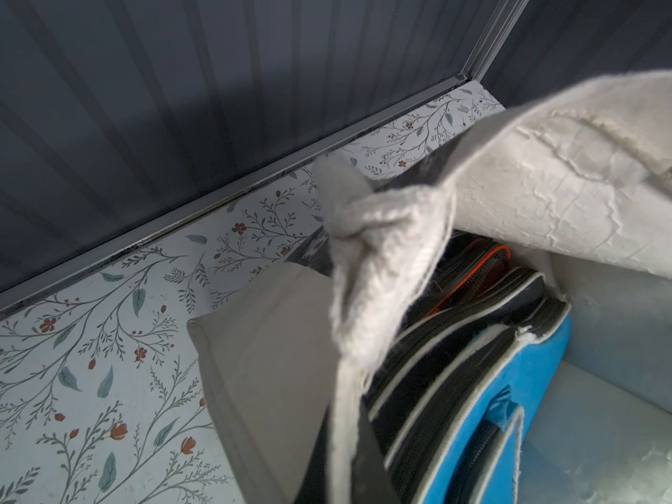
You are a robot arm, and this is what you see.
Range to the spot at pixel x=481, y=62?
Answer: The estimated depth of the spot at pixel x=481, y=62 from the camera is 24.5in.
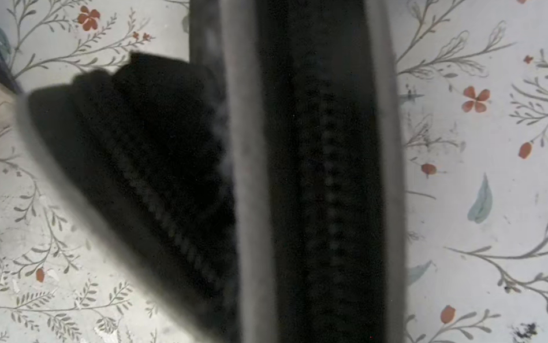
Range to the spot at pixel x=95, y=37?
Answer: The estimated depth of the spot at pixel x=95, y=37 from the camera is 9.5in.
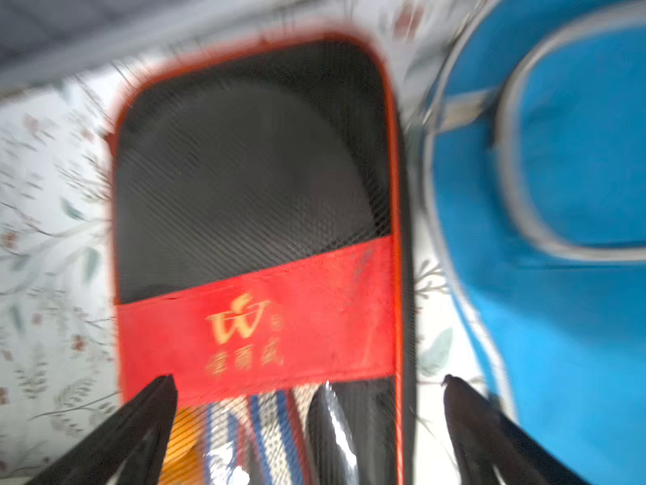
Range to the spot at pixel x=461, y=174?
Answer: The estimated depth of the spot at pixel x=461, y=174 from the camera is 4.6in.
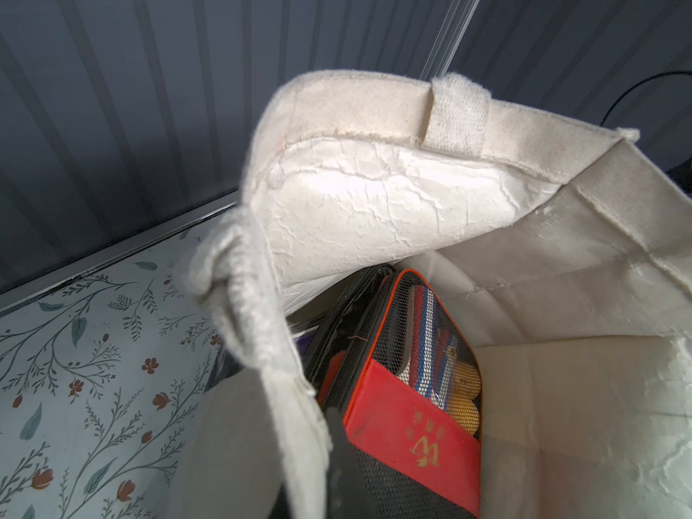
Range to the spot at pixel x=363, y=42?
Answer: The estimated depth of the spot at pixel x=363, y=42 from the camera is 18.6in.
